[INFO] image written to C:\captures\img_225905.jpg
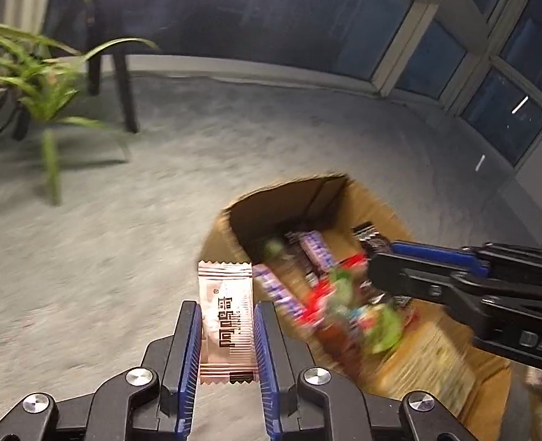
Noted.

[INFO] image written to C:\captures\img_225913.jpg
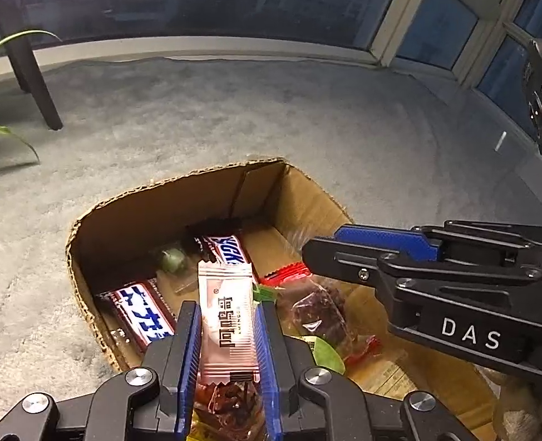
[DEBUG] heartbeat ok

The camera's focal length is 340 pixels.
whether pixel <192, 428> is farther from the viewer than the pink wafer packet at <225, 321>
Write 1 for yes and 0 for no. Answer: 1
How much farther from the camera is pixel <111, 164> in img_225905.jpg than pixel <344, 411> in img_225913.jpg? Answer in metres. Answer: 0.228m
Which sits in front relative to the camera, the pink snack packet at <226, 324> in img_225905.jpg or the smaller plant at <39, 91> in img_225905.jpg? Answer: The pink snack packet
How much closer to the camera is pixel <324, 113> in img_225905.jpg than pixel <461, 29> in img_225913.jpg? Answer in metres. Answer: 0.390m
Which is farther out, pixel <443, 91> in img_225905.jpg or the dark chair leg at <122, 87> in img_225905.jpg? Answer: Pixel <443, 91> in img_225905.jpg
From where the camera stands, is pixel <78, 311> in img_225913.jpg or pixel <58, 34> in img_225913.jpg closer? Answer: Pixel <78, 311> in img_225913.jpg
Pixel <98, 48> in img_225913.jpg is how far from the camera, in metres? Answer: 0.390m
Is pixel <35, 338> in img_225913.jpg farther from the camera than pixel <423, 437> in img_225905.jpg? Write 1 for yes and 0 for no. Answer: 1
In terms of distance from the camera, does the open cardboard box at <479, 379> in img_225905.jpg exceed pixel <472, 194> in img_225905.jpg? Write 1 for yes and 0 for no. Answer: 0
